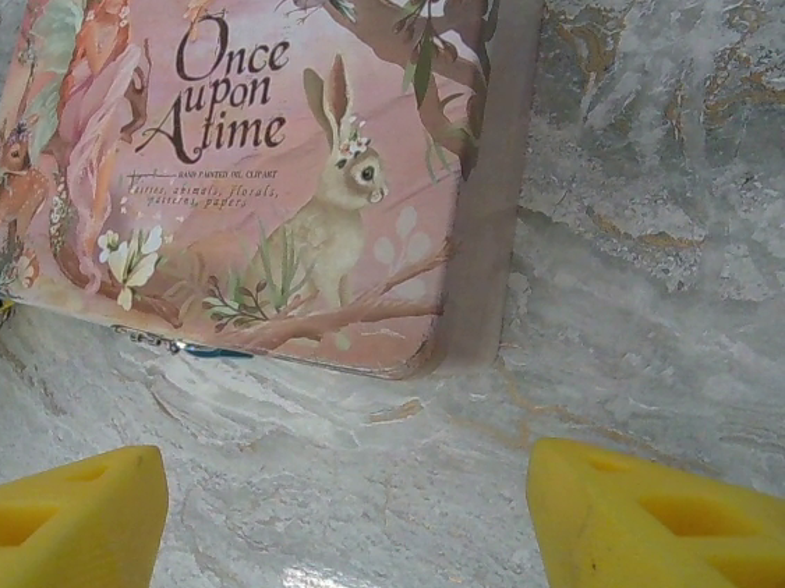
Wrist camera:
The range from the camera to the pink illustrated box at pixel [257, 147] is 186 mm.
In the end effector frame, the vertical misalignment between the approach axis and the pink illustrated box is 28 mm up.
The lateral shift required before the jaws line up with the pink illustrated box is 29 mm left.
